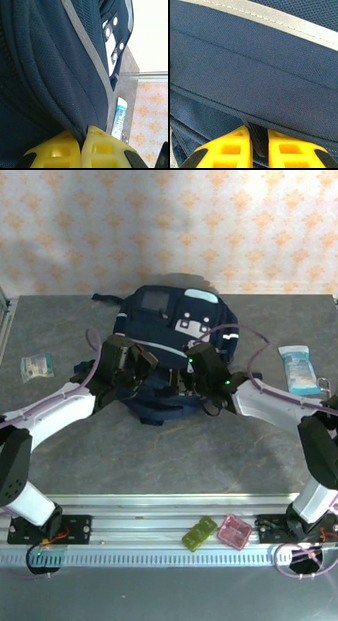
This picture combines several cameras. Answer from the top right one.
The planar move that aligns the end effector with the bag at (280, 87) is 11 mm to the right and 34 mm up.
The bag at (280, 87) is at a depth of 82 mm.
